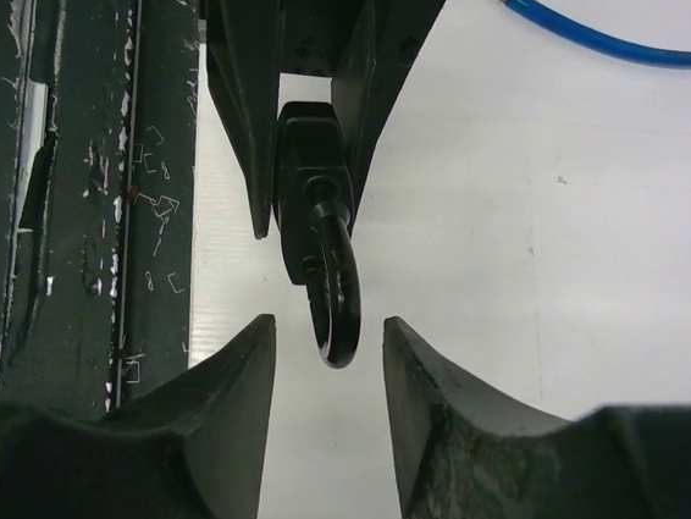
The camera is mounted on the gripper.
### Depth-wise, which is further back, the surface at x=405, y=380 or the surface at x=32, y=346?
The surface at x=32, y=346 is further away.

### Measure how far the surface at x=435, y=386 and the surface at x=32, y=346 are from each other.
Looks like 27.3cm.

### Please tell me the depth of the surface at x=651, y=258 as seen from the camera.
Somewhere near 36.9cm.

### Q: distance between the surface at x=293, y=364 and the surface at x=405, y=380?
~21.4cm

### In terms of depth, which comes first from the camera: the surface at x=582, y=154 or the surface at x=435, y=386?
The closer one is the surface at x=435, y=386.

### The surface at x=197, y=83 — depth?
Its depth is about 33.3cm.

### Quick one: depth of the surface at x=293, y=364?
Maybe 30.4cm.

